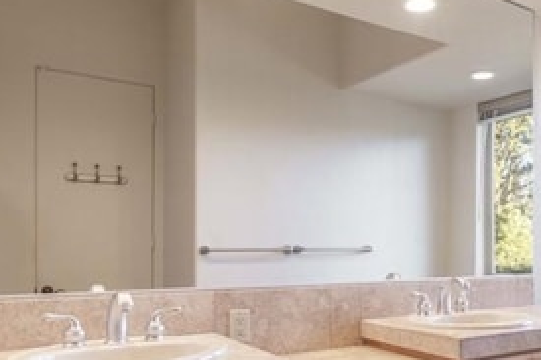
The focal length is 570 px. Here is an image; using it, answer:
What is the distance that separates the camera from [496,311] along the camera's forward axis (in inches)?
91.5

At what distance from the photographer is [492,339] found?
1.73 meters

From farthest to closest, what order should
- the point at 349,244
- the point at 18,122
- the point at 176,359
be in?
the point at 349,244 > the point at 18,122 > the point at 176,359

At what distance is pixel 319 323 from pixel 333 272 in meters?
0.21

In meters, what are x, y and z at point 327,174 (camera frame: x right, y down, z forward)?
(0.23, -0.02, 2.23)

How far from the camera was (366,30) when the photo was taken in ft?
7.61

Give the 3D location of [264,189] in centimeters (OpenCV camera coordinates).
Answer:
(-1, 4, 211)

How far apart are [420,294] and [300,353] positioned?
597 millimetres

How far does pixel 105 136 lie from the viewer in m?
1.90

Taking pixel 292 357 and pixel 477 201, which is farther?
pixel 477 201

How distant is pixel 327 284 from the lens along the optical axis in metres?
2.12

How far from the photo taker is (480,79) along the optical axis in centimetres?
258

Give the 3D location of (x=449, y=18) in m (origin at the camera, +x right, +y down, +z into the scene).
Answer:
(0.78, -0.69, 2.46)

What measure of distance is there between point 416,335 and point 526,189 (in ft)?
3.82

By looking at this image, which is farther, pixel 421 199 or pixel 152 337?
pixel 421 199

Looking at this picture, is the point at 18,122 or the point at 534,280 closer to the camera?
the point at 18,122

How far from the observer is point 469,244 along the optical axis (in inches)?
97.2

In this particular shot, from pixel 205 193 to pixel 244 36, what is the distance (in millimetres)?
593

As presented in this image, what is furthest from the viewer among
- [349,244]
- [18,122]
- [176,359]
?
[349,244]

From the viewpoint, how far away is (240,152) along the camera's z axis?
82.3 inches

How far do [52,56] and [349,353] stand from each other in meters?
1.34

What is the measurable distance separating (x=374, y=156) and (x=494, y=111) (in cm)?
71

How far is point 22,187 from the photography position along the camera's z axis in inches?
70.4
